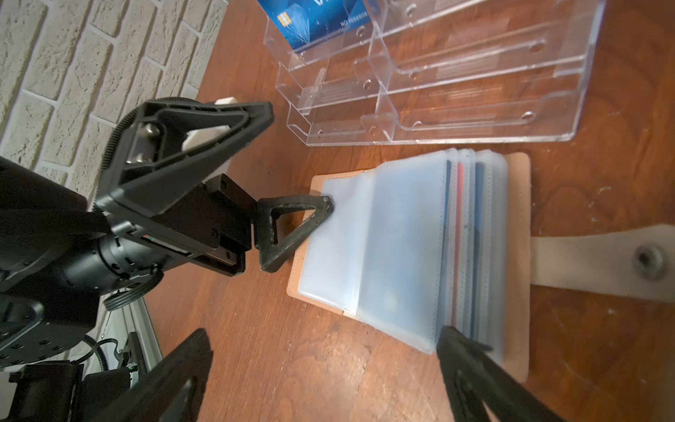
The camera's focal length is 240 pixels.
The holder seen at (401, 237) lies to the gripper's right.
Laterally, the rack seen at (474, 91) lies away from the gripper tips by 9.1 centimeters to the right.
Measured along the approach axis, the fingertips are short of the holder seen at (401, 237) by 4.9 centimeters.
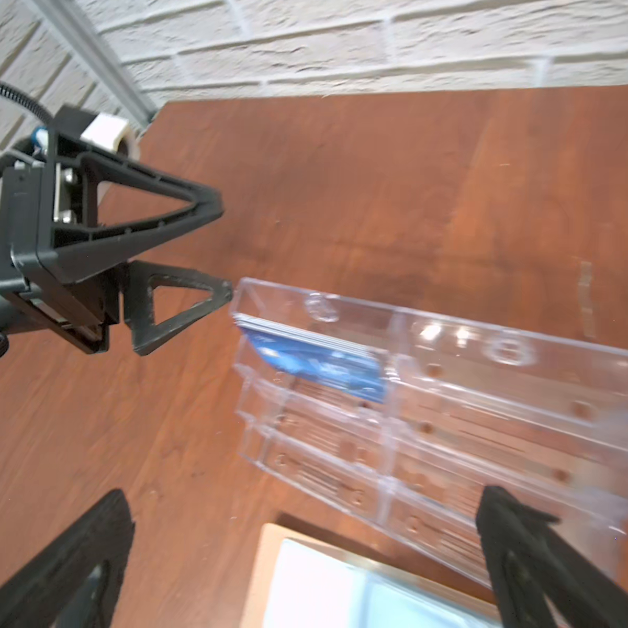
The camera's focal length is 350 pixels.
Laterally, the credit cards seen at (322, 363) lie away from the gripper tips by 0.8 centimeters to the right.
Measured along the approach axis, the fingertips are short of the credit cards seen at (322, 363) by 11.6 centimeters.
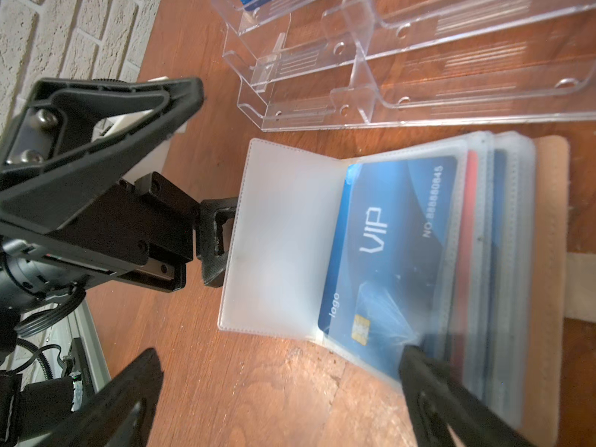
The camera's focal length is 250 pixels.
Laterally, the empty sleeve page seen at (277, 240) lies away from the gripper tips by 0.4 centimeters to the left.
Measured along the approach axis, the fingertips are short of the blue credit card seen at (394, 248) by 2.5 centimeters.
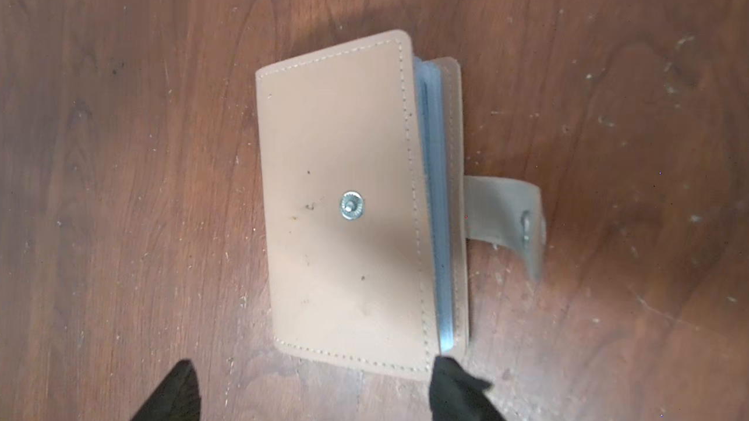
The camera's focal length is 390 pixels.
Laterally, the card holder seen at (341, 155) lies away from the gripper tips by 0.7 centimeters to the right.
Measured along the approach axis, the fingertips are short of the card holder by 5.4 centimeters.
